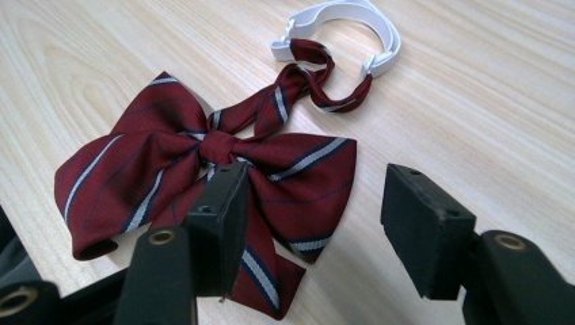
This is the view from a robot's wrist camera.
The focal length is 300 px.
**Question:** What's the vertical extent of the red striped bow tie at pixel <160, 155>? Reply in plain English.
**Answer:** I'd say 2.0 cm.

